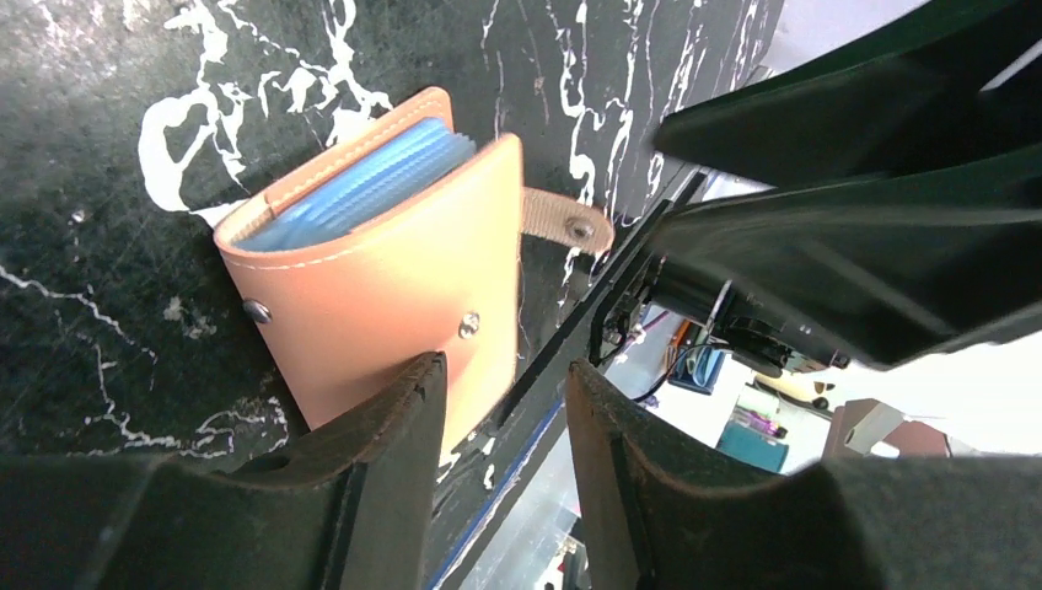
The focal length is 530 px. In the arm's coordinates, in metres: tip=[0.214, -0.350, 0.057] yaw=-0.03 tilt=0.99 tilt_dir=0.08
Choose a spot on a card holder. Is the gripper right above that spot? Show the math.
Card holder: pixel (374, 295)
Spot straight below the gripper: (463, 342)
Error right in the image ≈ -0.023 m
Error up in the image ≈ 0.036 m
Image right, in the arm's axes = (cos(yaw), sin(yaw)) = (cos(-0.03), sin(-0.03)) = (1.000, -0.030)
Image up, in the arm's axes = (-sin(yaw), cos(yaw)) = (0.030, 1.000)
Move = error right * image right + error up * image up = -0.023 * (1.000, -0.030) + 0.036 * (0.030, 1.000) = (-0.022, 0.037) m
Target = tip + move = (0.214, -0.350) + (-0.022, 0.037) = (0.192, -0.313) m
Length of the move = sqrt((-0.022)^2 + 0.037^2) = 0.043 m
Lined up (within 0.02 m)? 0.043 >= 0.02, so no
